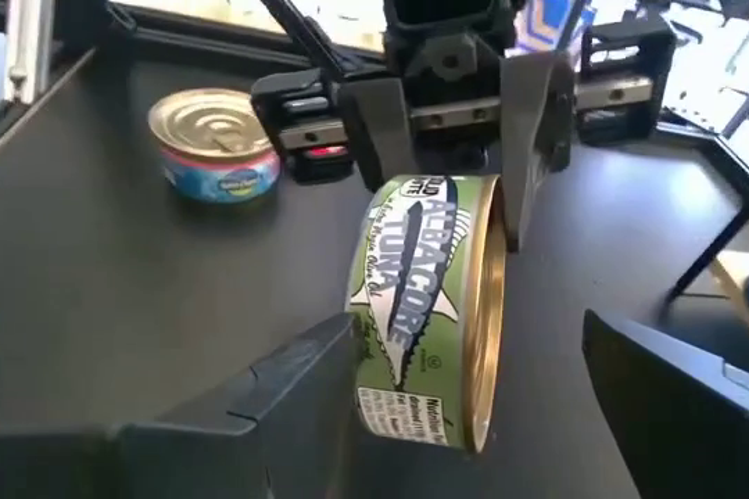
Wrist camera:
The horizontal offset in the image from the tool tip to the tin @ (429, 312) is 1.2 centimetres left.
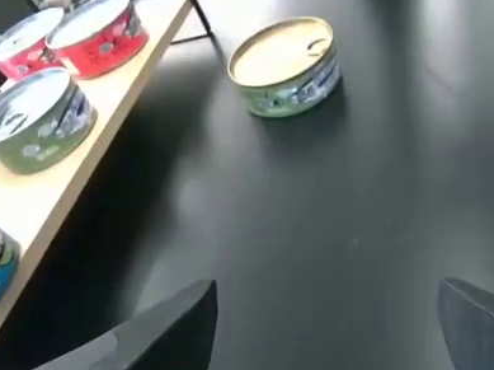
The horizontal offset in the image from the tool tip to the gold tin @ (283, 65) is 1.9 centimetres left.
